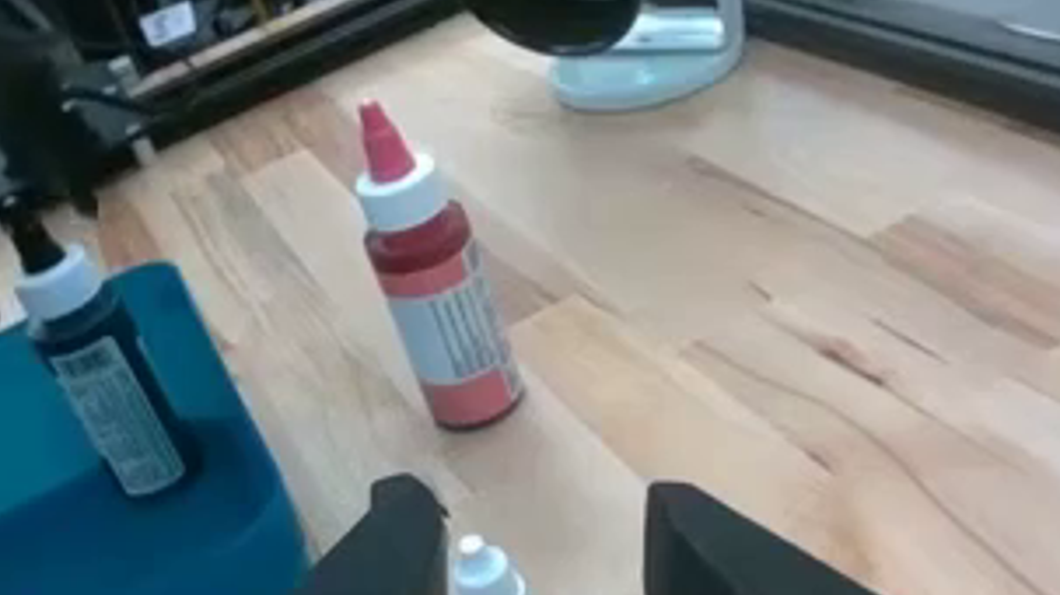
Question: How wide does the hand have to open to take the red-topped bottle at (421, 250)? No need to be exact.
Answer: approximately 33 mm

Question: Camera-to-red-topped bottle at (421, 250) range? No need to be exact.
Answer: approximately 362 mm

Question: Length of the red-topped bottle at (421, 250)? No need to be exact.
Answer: approximately 119 mm

